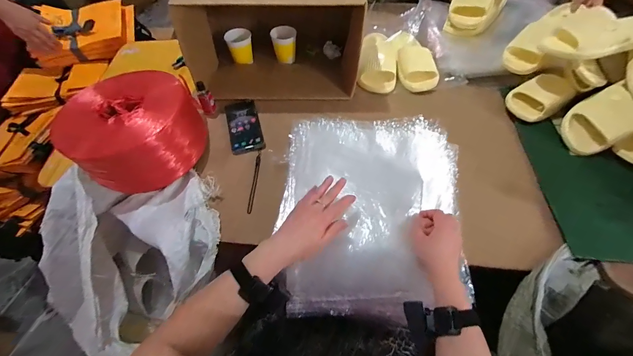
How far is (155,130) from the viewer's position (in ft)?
1.856

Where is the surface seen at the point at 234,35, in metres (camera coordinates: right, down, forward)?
(-0.219, -0.382, 0.817)

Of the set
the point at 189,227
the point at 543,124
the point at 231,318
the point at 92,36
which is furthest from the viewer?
the point at 92,36

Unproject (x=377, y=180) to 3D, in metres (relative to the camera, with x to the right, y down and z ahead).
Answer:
(0.124, 0.006, 0.620)

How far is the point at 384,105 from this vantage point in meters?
0.780

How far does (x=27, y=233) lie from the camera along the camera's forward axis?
0.927 metres

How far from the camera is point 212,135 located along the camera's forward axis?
70.2 centimetres

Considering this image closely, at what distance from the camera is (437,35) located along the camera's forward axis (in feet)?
3.014

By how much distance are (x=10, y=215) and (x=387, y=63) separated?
1.181 meters

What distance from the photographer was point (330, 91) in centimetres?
78.7

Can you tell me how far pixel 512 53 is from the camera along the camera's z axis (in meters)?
0.774

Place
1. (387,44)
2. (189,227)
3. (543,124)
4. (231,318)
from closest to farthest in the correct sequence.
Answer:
(231,318)
(189,227)
(543,124)
(387,44)

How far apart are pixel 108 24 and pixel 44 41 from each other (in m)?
0.203

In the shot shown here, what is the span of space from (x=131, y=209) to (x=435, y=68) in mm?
811

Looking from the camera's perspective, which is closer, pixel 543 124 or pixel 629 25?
pixel 629 25

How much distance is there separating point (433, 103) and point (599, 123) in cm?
34.2

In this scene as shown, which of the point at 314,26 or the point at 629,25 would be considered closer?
the point at 629,25

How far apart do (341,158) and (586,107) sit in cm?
55.2

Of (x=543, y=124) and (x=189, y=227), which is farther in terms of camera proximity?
(x=543, y=124)

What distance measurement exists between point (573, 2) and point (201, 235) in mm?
1068

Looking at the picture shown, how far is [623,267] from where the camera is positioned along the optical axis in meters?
0.529

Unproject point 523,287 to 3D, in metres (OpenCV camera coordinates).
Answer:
(0.362, 0.192, 0.533)

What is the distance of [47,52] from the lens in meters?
1.005
